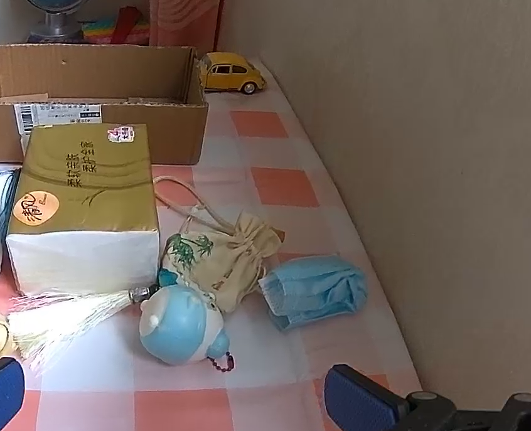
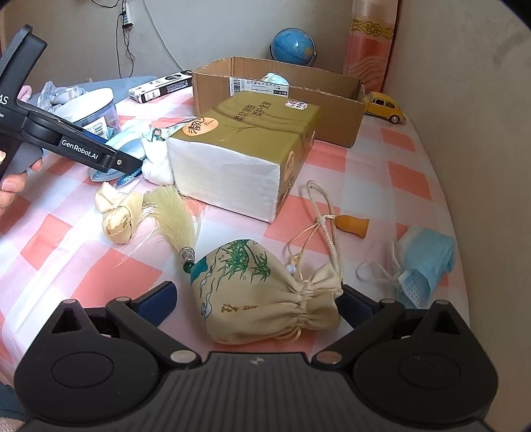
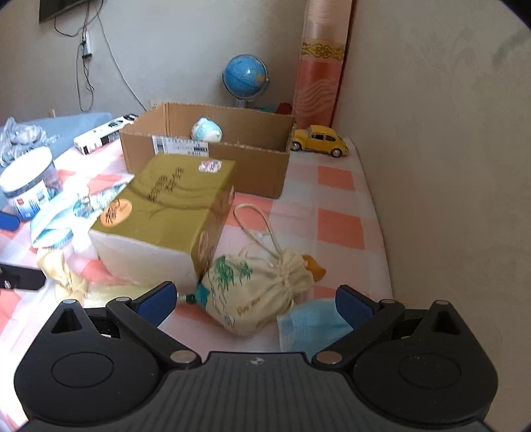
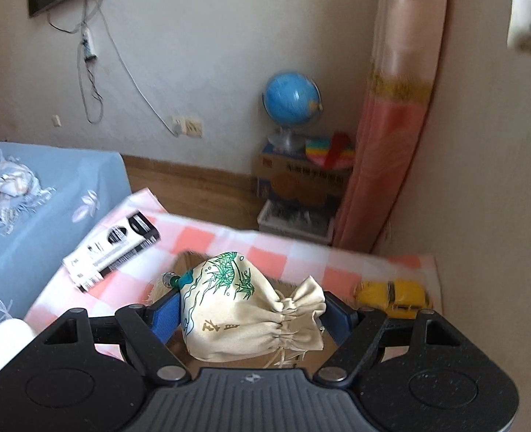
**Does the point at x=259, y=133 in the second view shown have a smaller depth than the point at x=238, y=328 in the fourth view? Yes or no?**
no

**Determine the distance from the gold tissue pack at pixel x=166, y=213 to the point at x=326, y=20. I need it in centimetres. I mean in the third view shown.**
79.9

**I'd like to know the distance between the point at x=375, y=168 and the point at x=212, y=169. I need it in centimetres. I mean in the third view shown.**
25.3

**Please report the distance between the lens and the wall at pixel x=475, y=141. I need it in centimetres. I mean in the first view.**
27.8

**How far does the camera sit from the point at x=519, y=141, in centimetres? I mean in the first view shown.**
24.1

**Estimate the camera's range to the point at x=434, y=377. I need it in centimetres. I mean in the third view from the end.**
3.9

